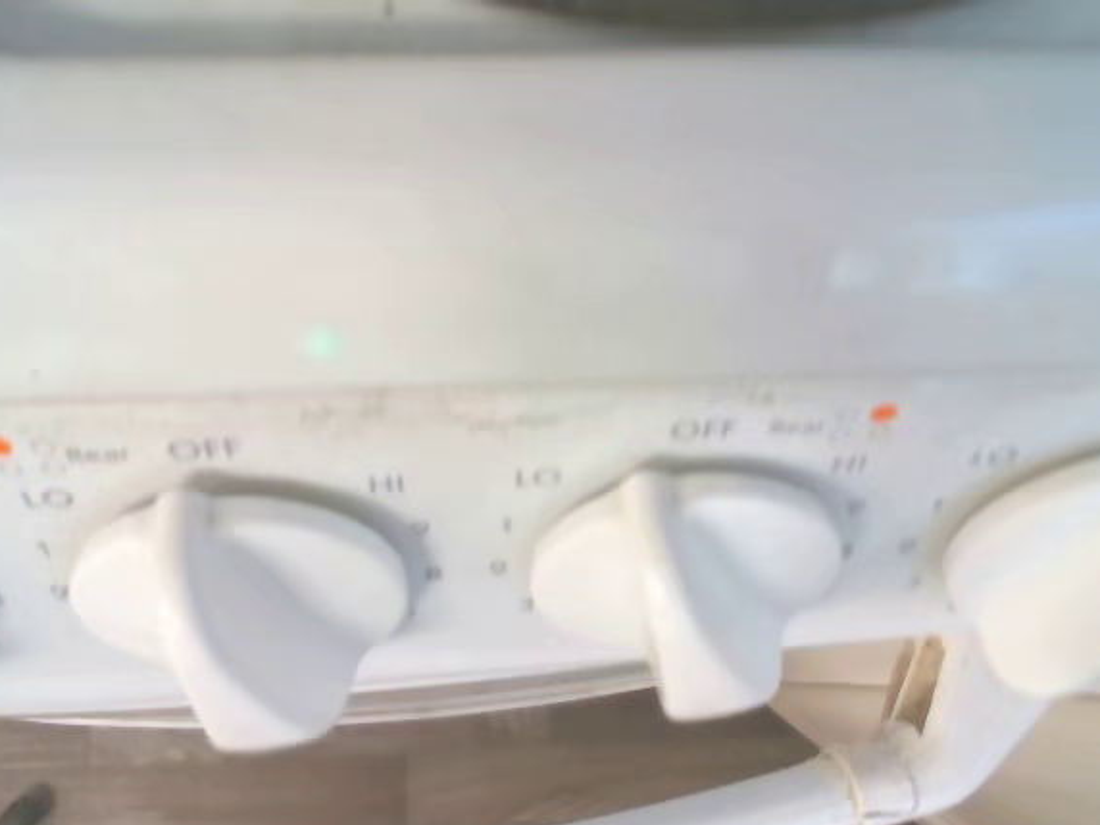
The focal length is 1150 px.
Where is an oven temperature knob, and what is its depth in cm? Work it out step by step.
Pixel: (262, 597)
Edge pixels: (175, 670), (327, 510)
Apparent size = √((327 − 175)² + (670 − 510)²) = 221 px
Actual size ≈ 3.0 cm
Depth = focal length × actual size / apparent size = 1150 × 3.0 / 221 = 15.6 cm
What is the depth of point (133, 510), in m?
0.166
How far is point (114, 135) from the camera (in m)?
0.129
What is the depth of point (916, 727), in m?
0.274
